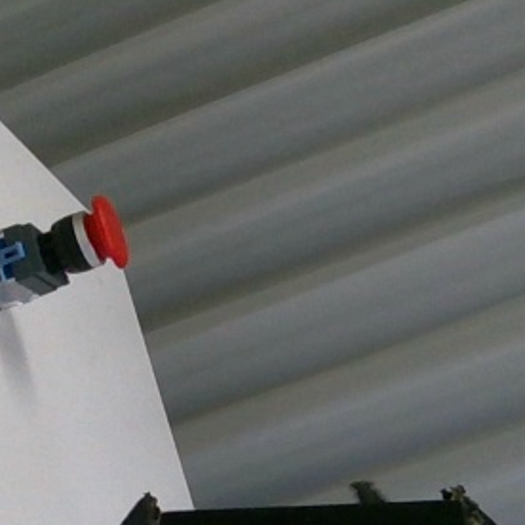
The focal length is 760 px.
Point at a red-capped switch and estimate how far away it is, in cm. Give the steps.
Location: (19, 263)
Endpoints: (35, 227), (56, 288)
Span in the image = √((56 − 35)² + (288 − 227)²) = 65 px
Actual span ≈ 3.0 cm
Depth = focal length × actual span / span in the image = 760 × 3.0 / 65 = 35.1 cm
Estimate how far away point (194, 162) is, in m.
0.891
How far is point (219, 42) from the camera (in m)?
0.909
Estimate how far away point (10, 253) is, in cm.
35.3
